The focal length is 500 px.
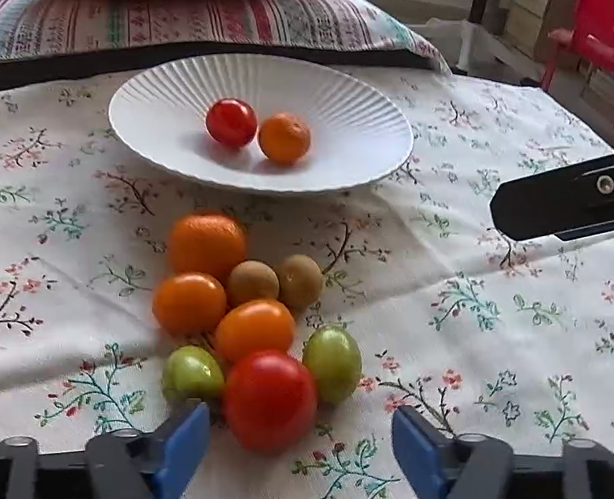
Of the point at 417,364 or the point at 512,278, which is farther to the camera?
the point at 512,278

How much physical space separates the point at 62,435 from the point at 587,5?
1561 millimetres

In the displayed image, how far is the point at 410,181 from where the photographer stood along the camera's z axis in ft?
1.239

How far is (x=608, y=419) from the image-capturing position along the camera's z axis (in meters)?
0.225

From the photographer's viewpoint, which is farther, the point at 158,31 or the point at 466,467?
the point at 158,31

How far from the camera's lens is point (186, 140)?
343mm

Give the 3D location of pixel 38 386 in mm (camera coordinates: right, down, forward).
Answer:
(-123, 60, 198)

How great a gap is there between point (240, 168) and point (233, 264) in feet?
0.359

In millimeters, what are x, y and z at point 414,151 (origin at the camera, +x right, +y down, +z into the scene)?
(92, -86, 417)

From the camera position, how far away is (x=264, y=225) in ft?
1.000

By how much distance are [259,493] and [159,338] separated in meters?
0.089

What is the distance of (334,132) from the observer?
1.237 ft

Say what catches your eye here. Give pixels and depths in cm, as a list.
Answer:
- small orange fruit (285, 139): 34.0 cm
- big red tomato (269, 399): 18.4 cm
- white ribbed plate (155, 109): 34.7 cm
- striped pillow (195, 22): 46.2 cm
- small red tomato (231, 122): 33.9 cm
- floral cloth (515, 322): 27.4 cm

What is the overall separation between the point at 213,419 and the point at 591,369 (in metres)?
0.215

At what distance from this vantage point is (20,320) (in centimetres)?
22.4

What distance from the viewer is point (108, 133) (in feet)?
1.217

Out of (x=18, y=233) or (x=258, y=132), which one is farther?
(x=258, y=132)

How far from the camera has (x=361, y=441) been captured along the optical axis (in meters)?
0.205
